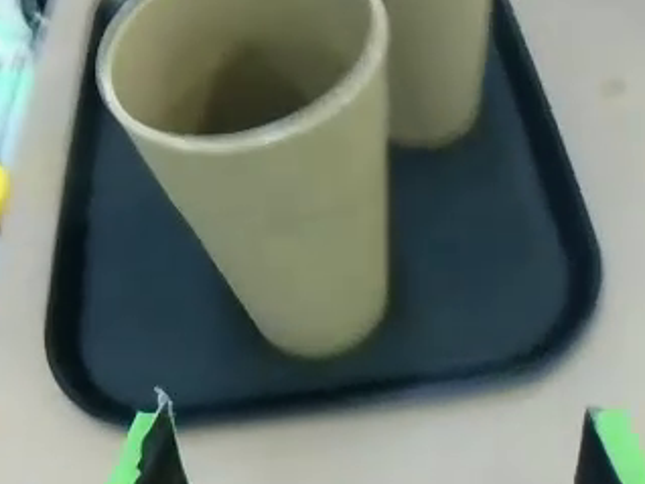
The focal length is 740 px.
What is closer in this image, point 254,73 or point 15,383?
point 254,73

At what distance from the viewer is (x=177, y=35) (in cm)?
24.3

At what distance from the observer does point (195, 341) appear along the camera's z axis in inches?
13.30

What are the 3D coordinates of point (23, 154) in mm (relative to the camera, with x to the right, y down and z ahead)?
(-183, -52, 422)

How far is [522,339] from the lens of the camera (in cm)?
31.1

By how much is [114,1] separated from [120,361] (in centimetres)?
26.3

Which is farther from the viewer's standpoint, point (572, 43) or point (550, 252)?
point (572, 43)

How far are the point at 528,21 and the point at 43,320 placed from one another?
0.33m

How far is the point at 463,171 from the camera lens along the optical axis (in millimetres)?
365

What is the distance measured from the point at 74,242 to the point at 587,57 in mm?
305

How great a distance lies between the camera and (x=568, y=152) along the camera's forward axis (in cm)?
36.7

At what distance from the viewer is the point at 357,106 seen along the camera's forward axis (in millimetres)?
198

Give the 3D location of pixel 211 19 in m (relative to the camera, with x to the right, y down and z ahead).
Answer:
(-0.039, -0.077, 0.247)

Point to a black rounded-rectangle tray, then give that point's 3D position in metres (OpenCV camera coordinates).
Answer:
[506, 248], at (0.086, 0.003, 0.337)

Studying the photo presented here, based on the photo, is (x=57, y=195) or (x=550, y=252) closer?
(x=550, y=252)

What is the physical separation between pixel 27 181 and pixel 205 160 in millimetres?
260

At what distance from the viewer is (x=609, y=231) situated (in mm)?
339

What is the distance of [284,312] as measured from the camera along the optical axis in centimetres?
28.5
